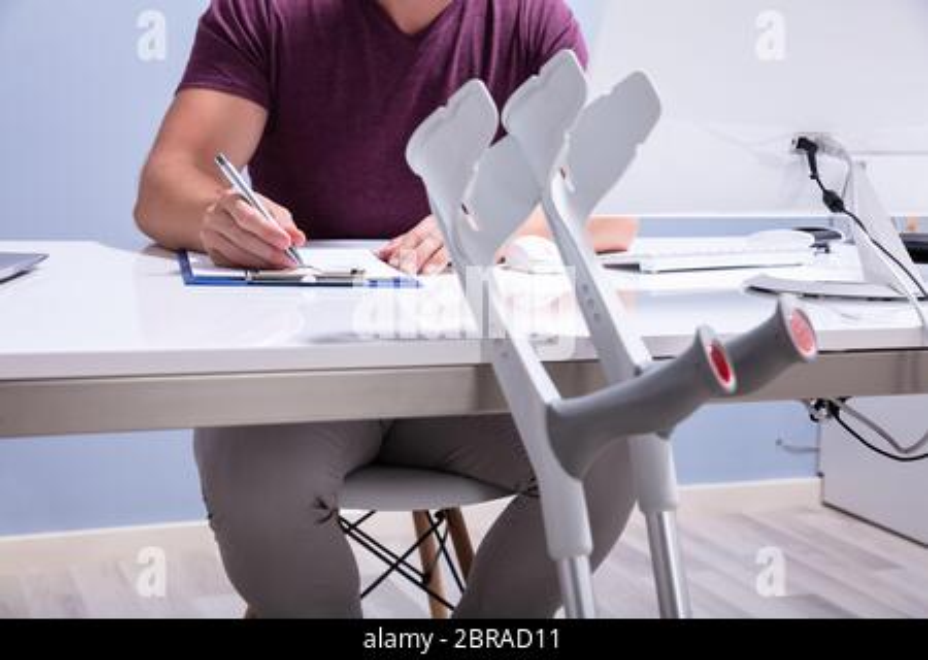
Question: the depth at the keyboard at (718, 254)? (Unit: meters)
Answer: 2.17 meters

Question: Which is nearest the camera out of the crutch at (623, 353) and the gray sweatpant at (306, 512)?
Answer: the crutch

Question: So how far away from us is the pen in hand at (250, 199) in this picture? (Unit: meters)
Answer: 1.99 meters

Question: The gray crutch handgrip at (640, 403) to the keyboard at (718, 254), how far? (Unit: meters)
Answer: 0.79 meters

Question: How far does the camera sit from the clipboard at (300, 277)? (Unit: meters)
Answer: 1.94 meters

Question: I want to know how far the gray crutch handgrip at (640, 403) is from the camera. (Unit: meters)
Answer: 1.41 meters

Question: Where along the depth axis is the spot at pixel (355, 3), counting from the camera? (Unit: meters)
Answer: 2.51 meters

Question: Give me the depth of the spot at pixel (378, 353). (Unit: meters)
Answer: 1.60 meters

